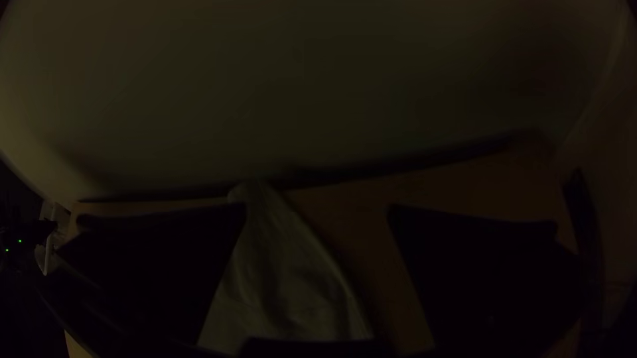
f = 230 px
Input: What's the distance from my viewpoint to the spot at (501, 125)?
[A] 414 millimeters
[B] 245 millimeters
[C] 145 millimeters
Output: B
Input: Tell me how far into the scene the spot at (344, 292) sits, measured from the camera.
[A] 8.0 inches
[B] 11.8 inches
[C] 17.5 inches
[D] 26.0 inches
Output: A
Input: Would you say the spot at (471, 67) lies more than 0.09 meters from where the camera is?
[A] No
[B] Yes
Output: B
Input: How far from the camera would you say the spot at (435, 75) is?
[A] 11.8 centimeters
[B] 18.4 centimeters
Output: B
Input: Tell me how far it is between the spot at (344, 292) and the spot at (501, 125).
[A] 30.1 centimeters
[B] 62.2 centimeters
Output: A
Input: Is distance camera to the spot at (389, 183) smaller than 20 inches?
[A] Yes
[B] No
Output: A
